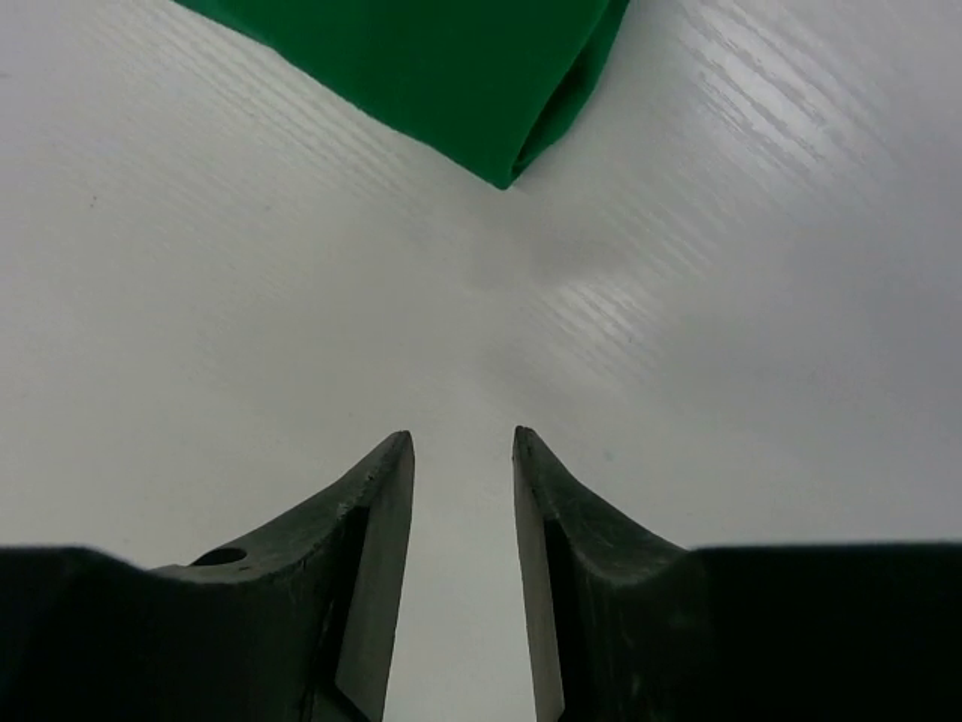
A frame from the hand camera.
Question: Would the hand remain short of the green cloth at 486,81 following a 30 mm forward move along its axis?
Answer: Yes

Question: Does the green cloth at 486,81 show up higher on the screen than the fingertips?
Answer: Yes

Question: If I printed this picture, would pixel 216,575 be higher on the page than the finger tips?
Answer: No

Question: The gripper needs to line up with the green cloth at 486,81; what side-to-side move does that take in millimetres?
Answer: right: 6

